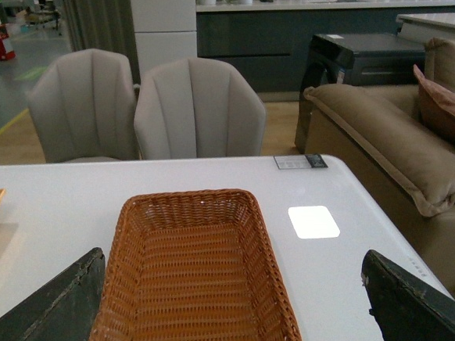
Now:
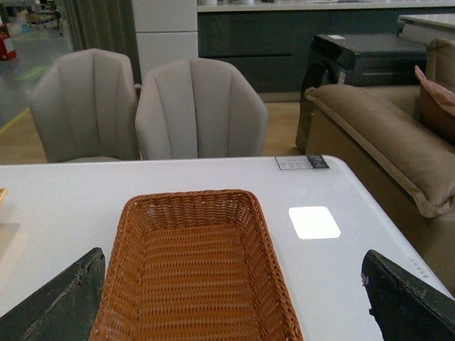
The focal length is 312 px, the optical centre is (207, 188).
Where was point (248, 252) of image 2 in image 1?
[246, 251]
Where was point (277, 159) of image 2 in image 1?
[275, 158]
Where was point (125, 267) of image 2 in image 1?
[123, 267]
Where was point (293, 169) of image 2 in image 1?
[292, 168]
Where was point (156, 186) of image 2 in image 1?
[155, 186]
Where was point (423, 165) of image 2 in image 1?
[422, 164]
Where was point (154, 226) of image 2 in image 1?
[153, 226]
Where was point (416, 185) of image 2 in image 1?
[414, 184]
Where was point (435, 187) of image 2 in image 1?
[434, 186]
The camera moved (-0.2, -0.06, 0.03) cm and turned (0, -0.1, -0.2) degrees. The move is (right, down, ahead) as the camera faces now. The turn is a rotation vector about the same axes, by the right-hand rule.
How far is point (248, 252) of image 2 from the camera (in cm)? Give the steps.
Same point in image 1: (246, 251)
Lens distortion: small
Without the rotation = (246, 251) rotated by (0, 0.1, 0.2) degrees = (246, 251)
Disparity in x = 246 - 248 = -2 px, too small to triangulate
Depth ≈ 53.0 cm
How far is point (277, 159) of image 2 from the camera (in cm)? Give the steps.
Same point in image 1: (275, 158)
Lens distortion: small
Without the rotation = (275, 158) rotated by (0, 0.1, 0.2) degrees = (276, 158)
Disparity in x = 276 - 277 = -1 px, too small to triangulate
Depth ≈ 86.7 cm
